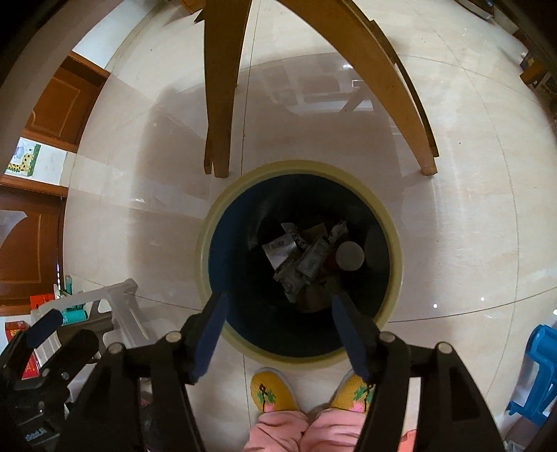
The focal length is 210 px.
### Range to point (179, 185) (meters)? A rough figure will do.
0.57 meters.

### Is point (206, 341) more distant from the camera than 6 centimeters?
Yes.

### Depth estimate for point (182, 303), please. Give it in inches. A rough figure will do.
22 inches.

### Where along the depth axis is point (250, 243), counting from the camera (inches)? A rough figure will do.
14 inches.

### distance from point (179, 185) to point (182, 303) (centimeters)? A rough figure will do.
35 centimeters.

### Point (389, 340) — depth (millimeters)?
73 millimeters.

